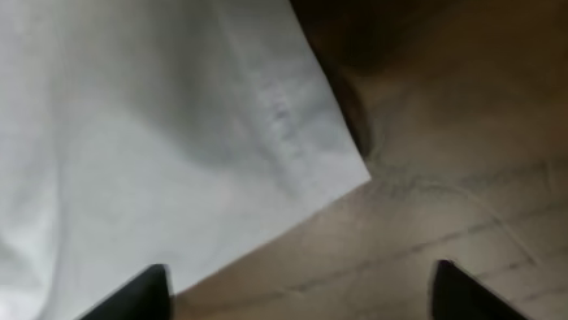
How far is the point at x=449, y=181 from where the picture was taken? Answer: around 13.0 centimeters
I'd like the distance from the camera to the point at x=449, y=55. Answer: around 11.4 centimeters
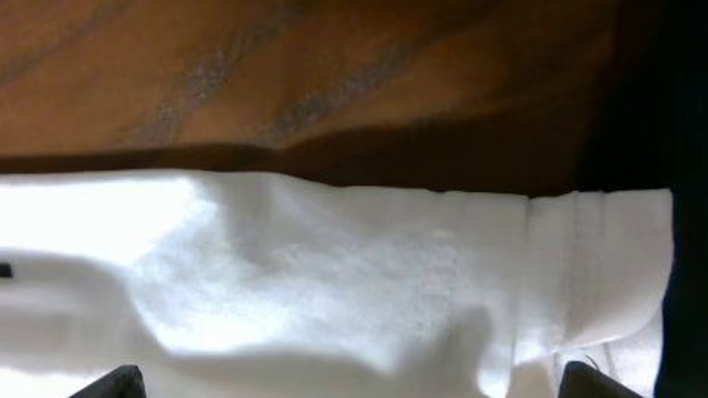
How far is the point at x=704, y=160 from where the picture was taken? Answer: around 12.0 centimeters
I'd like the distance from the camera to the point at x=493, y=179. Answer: around 13.6 centimeters
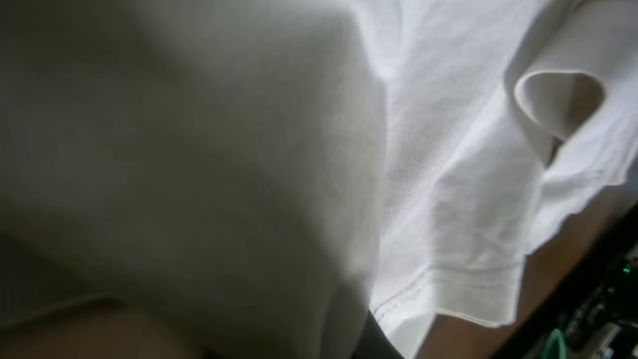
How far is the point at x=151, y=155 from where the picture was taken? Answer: around 7.3 centimeters
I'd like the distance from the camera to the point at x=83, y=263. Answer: around 7.2 centimeters
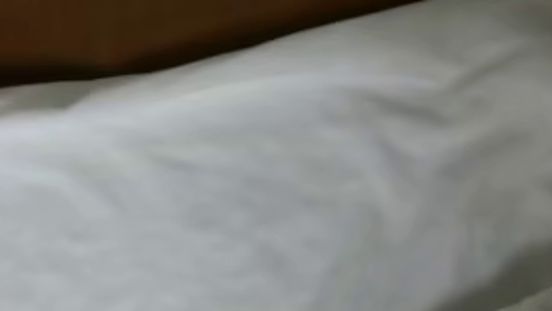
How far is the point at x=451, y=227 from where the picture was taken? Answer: around 22.7 centimeters
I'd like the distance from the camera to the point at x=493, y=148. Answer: around 22.4 centimeters
